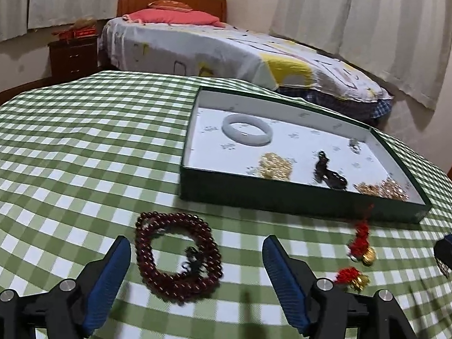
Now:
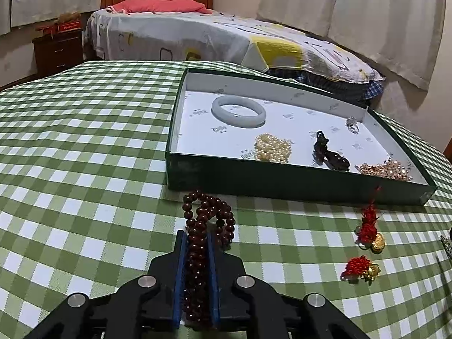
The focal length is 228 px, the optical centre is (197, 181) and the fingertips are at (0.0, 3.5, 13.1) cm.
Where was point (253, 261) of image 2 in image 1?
[252, 266]
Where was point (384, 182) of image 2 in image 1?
[379, 201]
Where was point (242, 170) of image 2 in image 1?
[247, 185]
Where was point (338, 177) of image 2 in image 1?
[335, 195]
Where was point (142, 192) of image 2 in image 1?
[156, 200]
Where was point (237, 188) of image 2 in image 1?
[242, 201]
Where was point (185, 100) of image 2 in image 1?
[198, 116]
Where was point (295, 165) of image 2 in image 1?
[296, 183]
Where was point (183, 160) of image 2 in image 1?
[195, 173]
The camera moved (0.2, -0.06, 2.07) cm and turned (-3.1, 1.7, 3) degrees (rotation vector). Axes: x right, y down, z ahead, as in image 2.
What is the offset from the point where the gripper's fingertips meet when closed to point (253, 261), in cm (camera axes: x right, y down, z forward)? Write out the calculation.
In image 1: (252, 266)
Lens distortion: small
Without the rotation = (252, 266) rotated by (3.1, -1.7, -3) degrees = (248, 249)
Parallax in y = 249 - 261 = -12 px
Pixels from centre = 249 - 181 = 68 px
Depth = (focal length * move down - pixels from centre * move ahead) / parallax = (228 * (-0.06) - 68 * 2.07) / (-12) = (-13.68 - 140.76) / (-12) = -154.44 / (-12) = 12.9 cm
Right of the camera: about 3.4 cm
Down from the camera: about 4.8 cm
From the fingertips = (right, down, depth) - fingertips = (3.4, 4.8, 12.9) - (0.0, 3.5, 13.1) = (3.4, 1.3, -0.2) cm
Between the fingers? maybe
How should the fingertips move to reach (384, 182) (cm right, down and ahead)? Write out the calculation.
In image 1: (379, 201)
Lens distortion: too large to triangulate
Depth: about 15.8 cm
Right of the camera: about 17.3 cm
Down from the camera: about 0.1 cm
From the fingertips = (right, down, depth) - fingertips = (17.3, 0.1, 15.8) - (0.0, 3.5, 13.1) = (17.3, -3.4, 2.7) cm
Between the fingers? no
